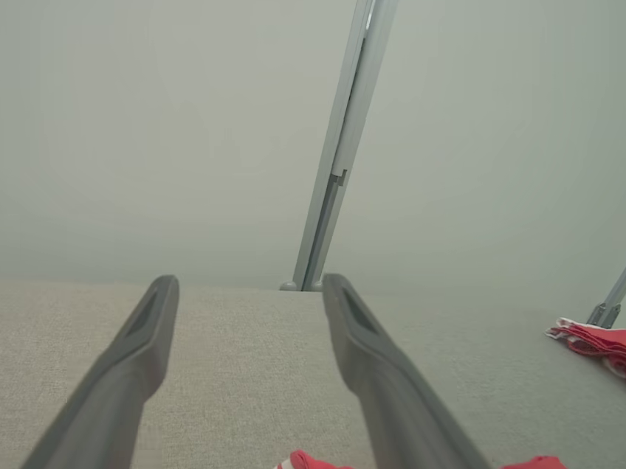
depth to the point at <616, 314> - 46 inches
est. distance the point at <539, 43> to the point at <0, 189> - 40 inches
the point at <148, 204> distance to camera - 24 inches
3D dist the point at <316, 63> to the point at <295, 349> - 20 inches
